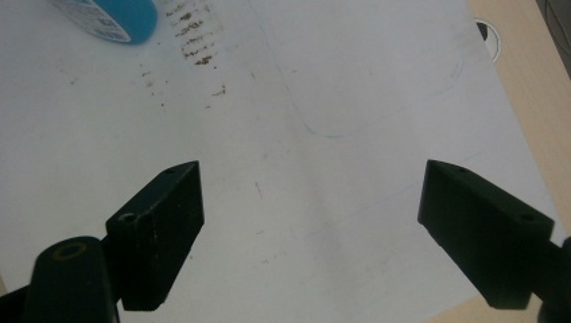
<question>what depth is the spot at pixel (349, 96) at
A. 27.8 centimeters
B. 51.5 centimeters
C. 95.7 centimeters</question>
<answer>A</answer>
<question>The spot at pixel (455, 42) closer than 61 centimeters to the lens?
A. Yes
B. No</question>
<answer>A</answer>
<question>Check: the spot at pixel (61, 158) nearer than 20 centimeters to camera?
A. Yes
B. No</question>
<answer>B</answer>
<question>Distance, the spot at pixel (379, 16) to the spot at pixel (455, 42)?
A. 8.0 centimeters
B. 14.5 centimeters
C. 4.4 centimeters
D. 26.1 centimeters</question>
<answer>A</answer>
